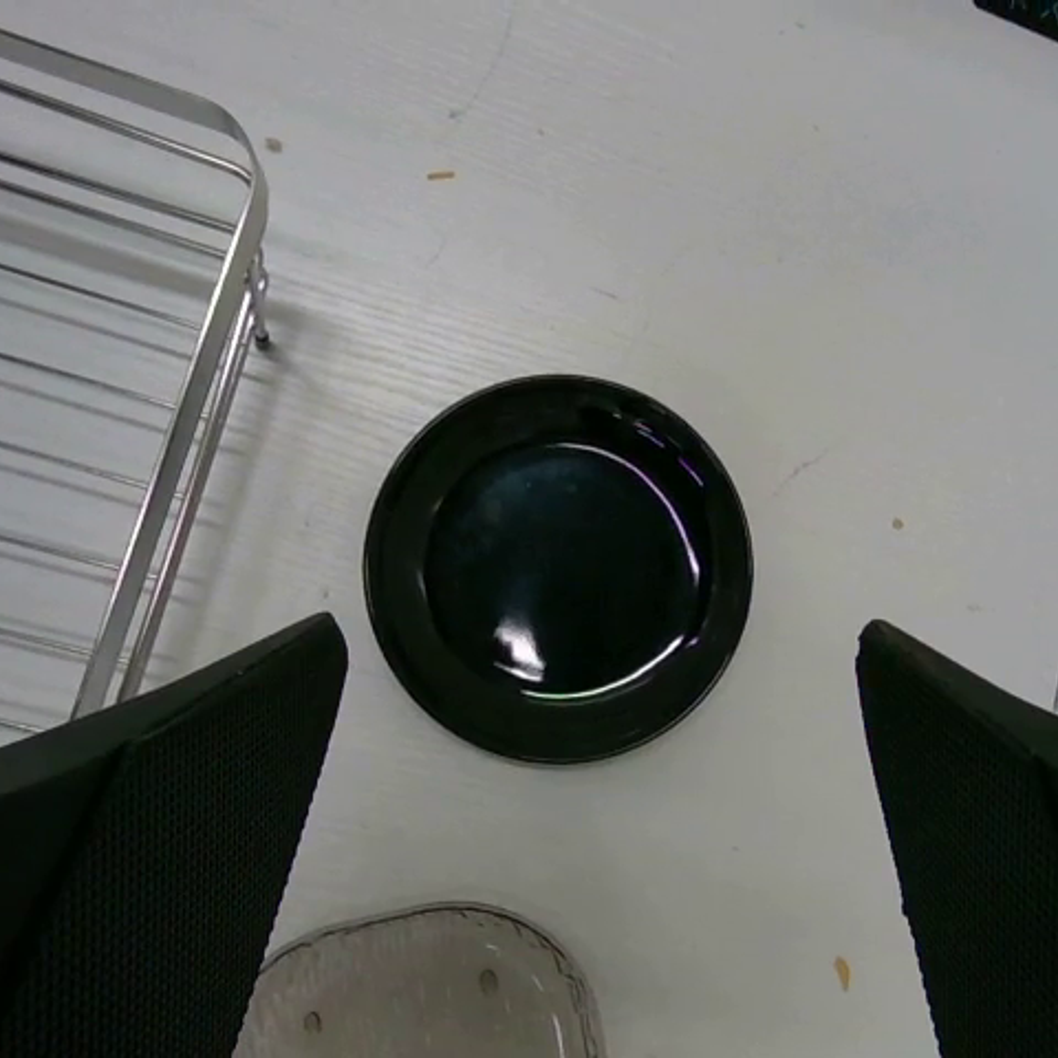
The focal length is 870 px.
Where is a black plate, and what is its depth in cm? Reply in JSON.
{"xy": [558, 549], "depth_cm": 34.8}
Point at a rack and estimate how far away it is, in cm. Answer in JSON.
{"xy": [98, 197], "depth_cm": 32.9}
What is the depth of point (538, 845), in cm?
34.4
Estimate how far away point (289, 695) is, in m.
0.12
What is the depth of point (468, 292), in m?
0.35
